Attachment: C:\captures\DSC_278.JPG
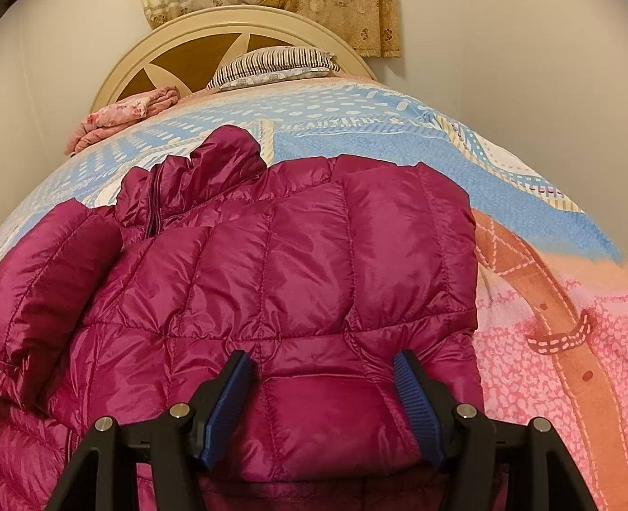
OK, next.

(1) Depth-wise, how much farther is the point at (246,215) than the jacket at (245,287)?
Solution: ~0.053 m
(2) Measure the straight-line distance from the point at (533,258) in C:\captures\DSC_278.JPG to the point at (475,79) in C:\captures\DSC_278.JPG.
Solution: ~1.739 m
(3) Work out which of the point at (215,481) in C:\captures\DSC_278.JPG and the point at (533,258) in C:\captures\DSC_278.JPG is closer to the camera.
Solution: the point at (215,481) in C:\captures\DSC_278.JPG
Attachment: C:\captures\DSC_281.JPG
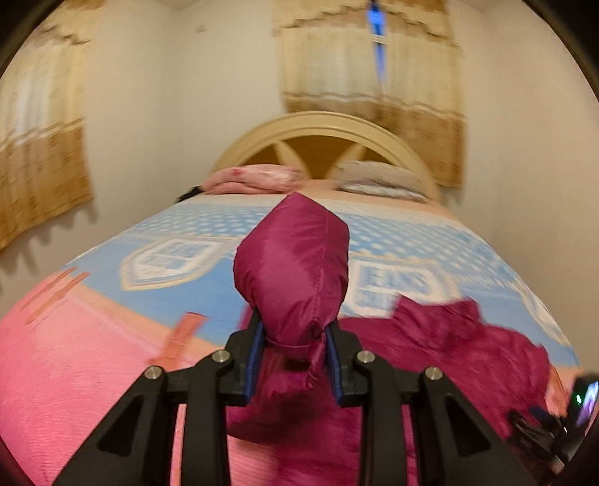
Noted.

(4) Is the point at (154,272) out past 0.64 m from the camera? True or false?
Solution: false
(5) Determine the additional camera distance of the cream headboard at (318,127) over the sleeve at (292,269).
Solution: ~1.360 m
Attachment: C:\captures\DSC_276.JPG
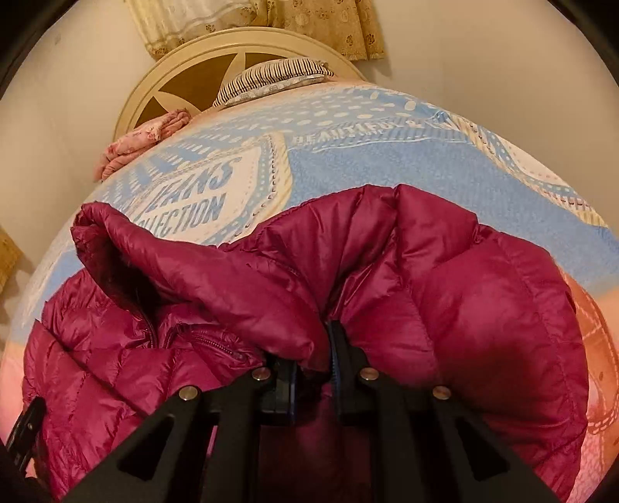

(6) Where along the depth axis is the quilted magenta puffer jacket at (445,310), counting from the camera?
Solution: ~0.083 m
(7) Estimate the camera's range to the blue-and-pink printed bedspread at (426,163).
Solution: ~0.217 m
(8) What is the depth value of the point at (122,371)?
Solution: ~0.107 m
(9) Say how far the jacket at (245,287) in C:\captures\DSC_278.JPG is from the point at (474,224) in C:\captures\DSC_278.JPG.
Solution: ~0.130 m
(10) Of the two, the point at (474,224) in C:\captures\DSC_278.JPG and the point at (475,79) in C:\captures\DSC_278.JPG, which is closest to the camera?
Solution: the point at (474,224) in C:\captures\DSC_278.JPG
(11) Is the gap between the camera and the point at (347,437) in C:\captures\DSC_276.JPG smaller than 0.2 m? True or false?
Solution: true
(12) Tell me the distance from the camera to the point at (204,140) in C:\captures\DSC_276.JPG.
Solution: ~0.503 m
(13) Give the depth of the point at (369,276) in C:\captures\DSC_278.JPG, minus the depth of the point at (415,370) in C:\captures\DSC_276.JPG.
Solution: 0.042 m
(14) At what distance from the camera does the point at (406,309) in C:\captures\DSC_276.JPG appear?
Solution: ~0.100 m
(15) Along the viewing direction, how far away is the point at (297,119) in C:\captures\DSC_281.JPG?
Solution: ~1.466 m
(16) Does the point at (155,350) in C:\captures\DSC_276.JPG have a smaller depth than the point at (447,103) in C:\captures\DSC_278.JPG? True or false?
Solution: true
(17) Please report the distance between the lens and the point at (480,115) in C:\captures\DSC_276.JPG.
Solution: ~0.956 m
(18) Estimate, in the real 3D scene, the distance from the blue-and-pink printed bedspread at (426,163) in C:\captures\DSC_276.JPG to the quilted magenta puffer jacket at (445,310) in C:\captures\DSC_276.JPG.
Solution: ~0.197 m
